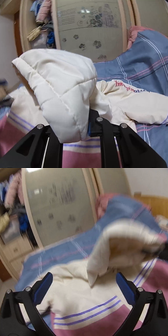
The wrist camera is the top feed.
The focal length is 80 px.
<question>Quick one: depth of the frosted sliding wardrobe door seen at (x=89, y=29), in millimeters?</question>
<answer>around 690 millimeters</answer>
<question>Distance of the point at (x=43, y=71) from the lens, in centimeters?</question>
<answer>around 7 centimeters</answer>
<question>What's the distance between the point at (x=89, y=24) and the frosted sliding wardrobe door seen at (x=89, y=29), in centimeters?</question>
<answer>around 6 centimeters</answer>
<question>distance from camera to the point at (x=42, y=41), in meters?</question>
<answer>around 0.87 meters</answer>
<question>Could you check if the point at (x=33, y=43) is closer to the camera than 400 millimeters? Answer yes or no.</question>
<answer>no</answer>
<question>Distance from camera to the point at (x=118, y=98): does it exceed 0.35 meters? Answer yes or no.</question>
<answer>no</answer>
